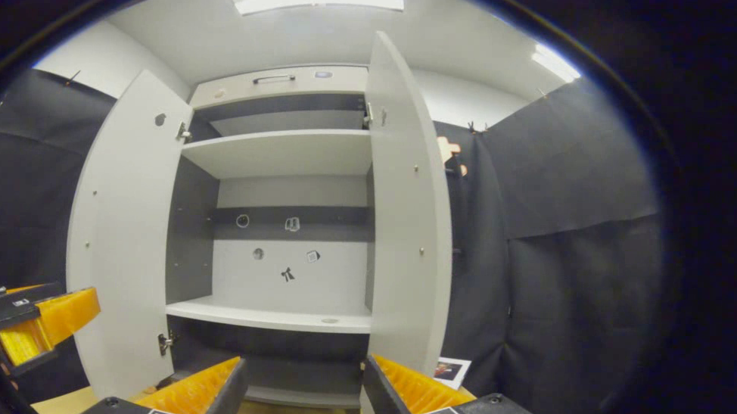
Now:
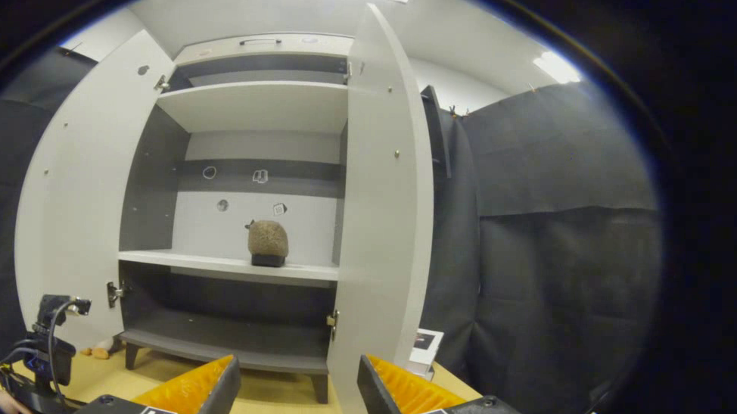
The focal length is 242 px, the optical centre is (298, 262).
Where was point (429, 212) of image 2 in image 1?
[440, 317]
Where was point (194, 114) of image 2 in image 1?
[220, 162]
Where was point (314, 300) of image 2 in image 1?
[349, 339]
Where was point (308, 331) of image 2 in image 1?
[344, 370]
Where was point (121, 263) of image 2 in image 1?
[169, 317]
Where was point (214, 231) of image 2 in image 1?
[253, 281]
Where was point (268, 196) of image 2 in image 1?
[301, 243]
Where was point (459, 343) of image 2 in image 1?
[489, 364]
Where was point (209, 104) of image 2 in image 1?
[234, 155]
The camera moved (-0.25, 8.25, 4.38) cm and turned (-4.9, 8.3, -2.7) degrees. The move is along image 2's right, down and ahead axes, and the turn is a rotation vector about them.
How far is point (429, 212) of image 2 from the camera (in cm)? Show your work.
Match in image 1: (440, 317)
Lens distortion: too large to triangulate
Depth by eye: about 15.2 cm
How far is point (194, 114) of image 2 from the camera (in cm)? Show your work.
Match in image 1: (220, 162)
Lens distortion: too large to triangulate
Depth by eye: about 50.2 cm
